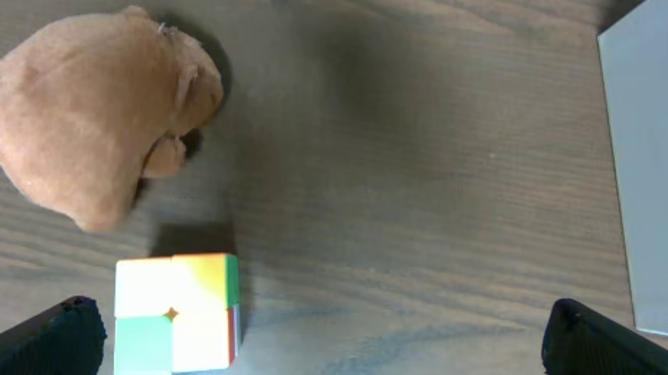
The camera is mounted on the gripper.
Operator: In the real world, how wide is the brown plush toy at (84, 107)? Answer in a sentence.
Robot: The estimated width of the brown plush toy at (84, 107) is 99 mm.
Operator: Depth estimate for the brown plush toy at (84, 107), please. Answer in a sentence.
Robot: Along the camera's viewing axis, the brown plush toy at (84, 107) is 192 mm out.
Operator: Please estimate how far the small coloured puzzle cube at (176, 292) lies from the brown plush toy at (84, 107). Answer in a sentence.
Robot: Measured in 3D, the distance from the small coloured puzzle cube at (176, 292) to the brown plush toy at (84, 107) is 88 mm.
